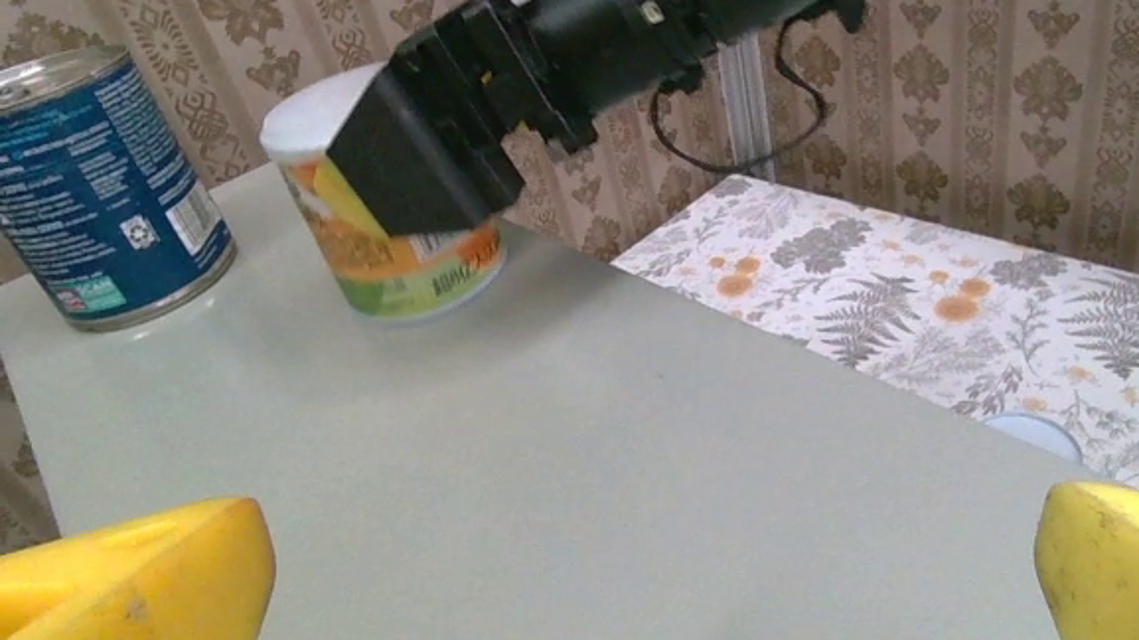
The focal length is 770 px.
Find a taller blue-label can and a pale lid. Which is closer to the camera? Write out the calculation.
Taller blue-label can: at (109, 188), depth ≈ 33.6 cm
Pale lid: at (316, 115), depth ≈ 28.7 cm
Depths: 28.7 < 33.6
Closer: pale lid
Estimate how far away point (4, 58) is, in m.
0.529
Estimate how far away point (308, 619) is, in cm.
20.8
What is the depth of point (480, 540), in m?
0.218
